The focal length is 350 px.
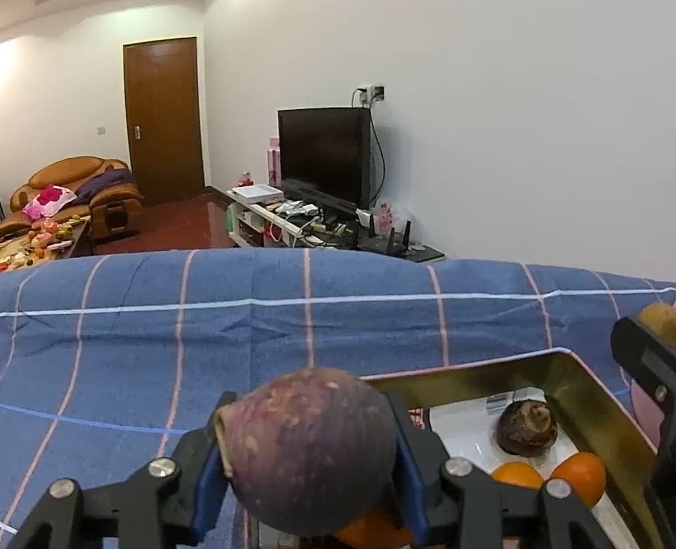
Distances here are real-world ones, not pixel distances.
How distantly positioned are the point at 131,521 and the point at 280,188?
2.121 metres

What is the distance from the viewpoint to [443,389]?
0.187 metres

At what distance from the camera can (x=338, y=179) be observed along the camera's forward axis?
5.239 ft

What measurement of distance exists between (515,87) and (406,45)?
546mm

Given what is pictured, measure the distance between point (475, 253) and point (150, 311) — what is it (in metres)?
1.194

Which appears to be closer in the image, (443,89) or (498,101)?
(498,101)

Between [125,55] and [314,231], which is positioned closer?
[314,231]

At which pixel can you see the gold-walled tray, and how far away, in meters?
[600, 408], 0.154 meters

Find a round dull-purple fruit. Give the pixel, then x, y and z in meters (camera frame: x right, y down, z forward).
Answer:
(312, 453), at (-0.005, 0.038, 0.068)

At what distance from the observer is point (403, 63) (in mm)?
1267

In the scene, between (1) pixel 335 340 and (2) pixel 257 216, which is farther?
(2) pixel 257 216

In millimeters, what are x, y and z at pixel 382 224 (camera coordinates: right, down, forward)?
(181, -207, 1425)

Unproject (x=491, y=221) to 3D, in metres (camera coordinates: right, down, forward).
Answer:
(0.536, -0.192, 1.134)

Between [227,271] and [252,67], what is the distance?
2.842m

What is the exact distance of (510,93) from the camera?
36.66 inches

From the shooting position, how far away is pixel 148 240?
2.725 metres

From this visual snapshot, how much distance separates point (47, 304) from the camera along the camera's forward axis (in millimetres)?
221

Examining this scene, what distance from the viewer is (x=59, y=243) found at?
1416mm

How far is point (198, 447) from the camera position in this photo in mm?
76
